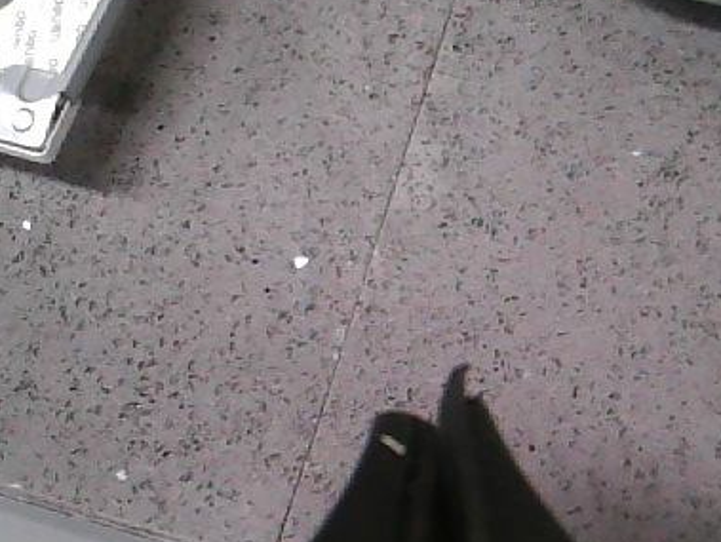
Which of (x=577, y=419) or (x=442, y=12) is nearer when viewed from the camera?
(x=577, y=419)

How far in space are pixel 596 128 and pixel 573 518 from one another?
0.407 ft

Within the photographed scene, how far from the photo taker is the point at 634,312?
0.28 metres

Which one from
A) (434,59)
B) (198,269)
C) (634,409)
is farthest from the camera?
(434,59)

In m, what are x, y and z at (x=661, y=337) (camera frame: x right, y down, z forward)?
(0.089, 0.020, 0.274)

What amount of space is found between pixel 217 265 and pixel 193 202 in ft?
0.08

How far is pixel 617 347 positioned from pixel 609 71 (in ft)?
0.32

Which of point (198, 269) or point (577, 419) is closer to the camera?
point (577, 419)

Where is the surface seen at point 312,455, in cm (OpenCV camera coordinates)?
(-1.3, 5.2, 27.0)

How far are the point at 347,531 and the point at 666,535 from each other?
0.19 metres

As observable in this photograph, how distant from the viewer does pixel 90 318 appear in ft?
0.96

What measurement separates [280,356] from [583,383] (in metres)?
0.09

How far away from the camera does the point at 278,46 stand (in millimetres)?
324

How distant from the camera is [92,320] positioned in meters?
0.29

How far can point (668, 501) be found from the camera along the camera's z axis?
0.843ft

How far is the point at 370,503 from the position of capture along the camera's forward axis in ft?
0.30

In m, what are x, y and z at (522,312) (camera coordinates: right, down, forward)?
(0.049, 0.013, 0.281)

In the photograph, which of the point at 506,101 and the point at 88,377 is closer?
the point at 88,377

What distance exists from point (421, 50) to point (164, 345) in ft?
0.43

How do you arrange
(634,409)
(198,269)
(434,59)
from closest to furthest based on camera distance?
(634,409) → (198,269) → (434,59)

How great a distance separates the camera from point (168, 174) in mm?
308

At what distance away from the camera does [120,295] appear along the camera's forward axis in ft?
0.96

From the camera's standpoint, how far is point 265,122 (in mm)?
313
